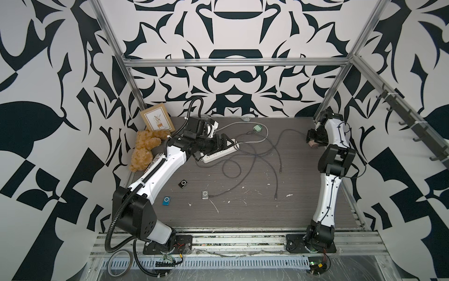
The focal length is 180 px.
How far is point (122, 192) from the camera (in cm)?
43.0
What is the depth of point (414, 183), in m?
0.633
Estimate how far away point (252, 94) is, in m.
1.125
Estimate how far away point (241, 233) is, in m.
0.804
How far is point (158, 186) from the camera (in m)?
0.471
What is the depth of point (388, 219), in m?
0.731
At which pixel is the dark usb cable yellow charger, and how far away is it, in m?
(257, 155), 1.030 m
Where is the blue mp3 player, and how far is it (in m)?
(166, 200), 0.865 m
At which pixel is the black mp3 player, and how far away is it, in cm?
(183, 183), 92.1 cm
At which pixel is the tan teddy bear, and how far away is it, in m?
(146, 140), 0.990 m
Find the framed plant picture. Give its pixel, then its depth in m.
(156, 117), 1.070 m
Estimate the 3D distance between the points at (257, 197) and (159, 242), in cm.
48.3
